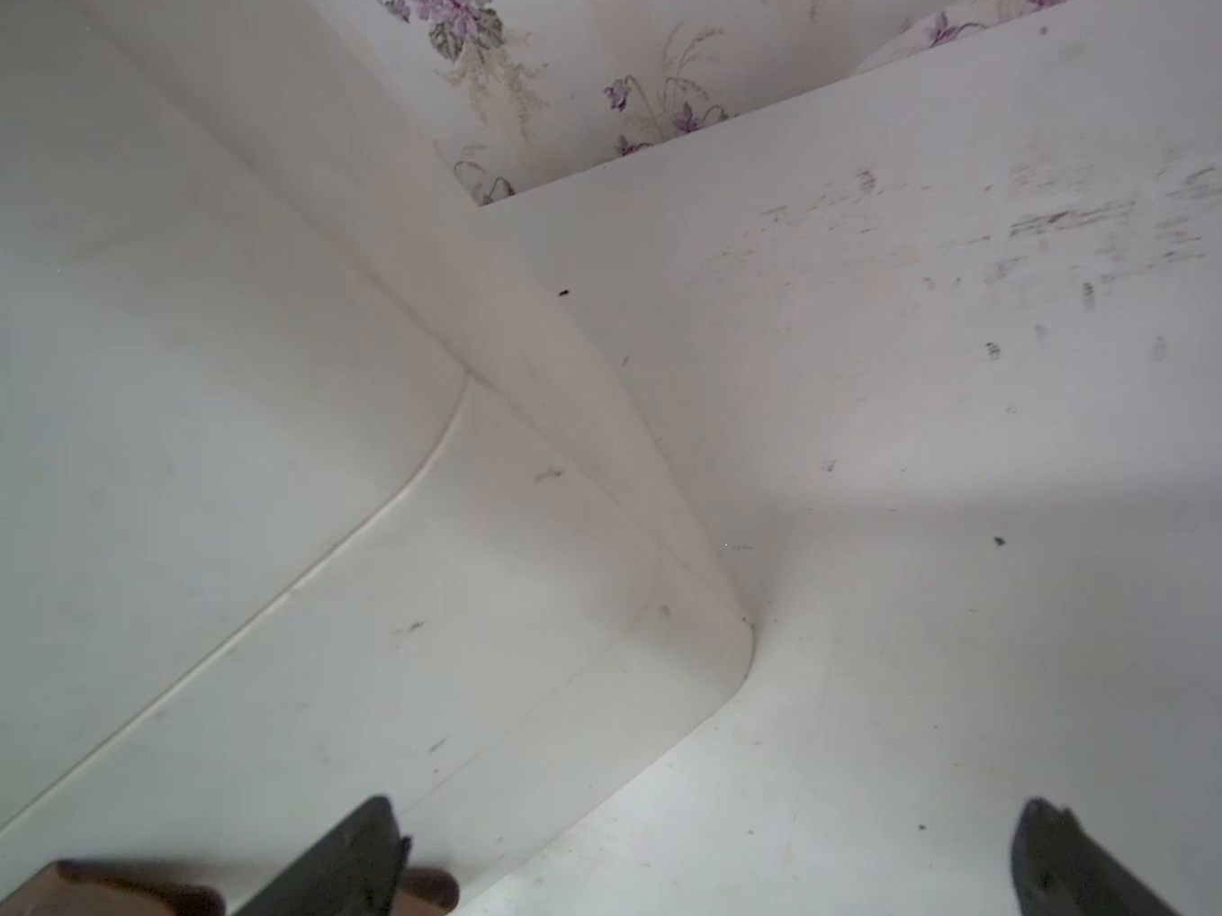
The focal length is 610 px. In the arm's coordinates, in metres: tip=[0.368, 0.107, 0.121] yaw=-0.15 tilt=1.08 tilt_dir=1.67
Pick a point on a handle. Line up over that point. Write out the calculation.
Handle: at (106, 909)
Where the gripper would land: (858, 869)
Gap right in the picture ~ -0.139 m
Gap up in the picture ~ -0.011 m
Picture right, in the arm's axes = (cos(yaw), sin(yaw)) = (cos(-0.15), sin(-0.15)) = (0.989, -0.149)
Picture up, in the arm's axes = (-sin(yaw), cos(yaw)) = (0.149, 0.989)
Move = gap right * picture right + gap up * picture up = -0.139 * (0.989, -0.149) + (-0.011) * (0.149, 0.989) = (-0.139, 0.010) m
Target = tip + move = (0.368, 0.107) + (-0.139, 0.010) = (0.229, 0.117) m
Distance to move = sqrt((-0.139)**2 + 0.010**2) = 0.139 m
Lined up before the move (within 0.02 m)? 0.139 >= 0.02, so no
